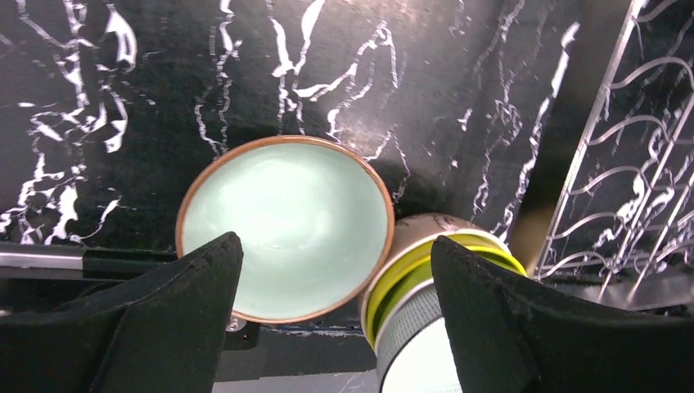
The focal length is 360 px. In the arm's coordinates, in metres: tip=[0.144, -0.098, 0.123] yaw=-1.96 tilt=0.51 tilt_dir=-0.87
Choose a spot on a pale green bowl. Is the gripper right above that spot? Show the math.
Pale green bowl: pixel (290, 191)
Spot straight below the gripper: (300, 169)
Offset right in the picture ≈ -0.007 m
Offset up in the picture ≈ -0.017 m
Picture right, in the arm's axes = (cos(yaw), sin(yaw)) = (cos(-1.96), sin(-1.96)) = (-0.379, -0.925)
Picture up, in the arm's axes = (-sin(yaw), cos(yaw)) = (0.925, -0.379)
Move = offset right * picture right + offset up * picture up = -0.007 * (-0.379, -0.925) + (-0.017) * (0.925, -0.379) = (-0.013, 0.013) m
New position = tip + move = (0.144, -0.098) + (-0.013, 0.013) = (0.131, -0.085) m
Distance to move = sqrt((-0.013)^2 + 0.013^2) = 0.018 m
Lined up (within 0.02 m)? 0.018 < 0.02, so yes
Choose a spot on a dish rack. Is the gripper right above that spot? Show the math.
Dish rack: pixel (618, 249)
Spot straight below the gripper: (300, 169)
Offset right in the picture ≈ 0.341 m
Offset up in the picture ≈ -0.125 m
Picture right, in the arm's axes = (cos(yaw), sin(yaw)) = (cos(-1.96), sin(-1.96)) = (-0.379, -0.925)
Picture up, in the arm's axes = (-sin(yaw), cos(yaw)) = (0.925, -0.379)
Move = offset right * picture right + offset up * picture up = 0.341 * (-0.379, -0.925) + (-0.125) * (0.925, -0.379) = (-0.245, -0.268) m
New position = tip + move = (0.144, -0.098) + (-0.245, -0.268) = (-0.101, -0.366) m
Distance to move = sqrt((-0.245)^2 + (-0.268)^2) = 0.363 m
Lined up (within 0.02 m)? 0.363 >= 0.02, so no
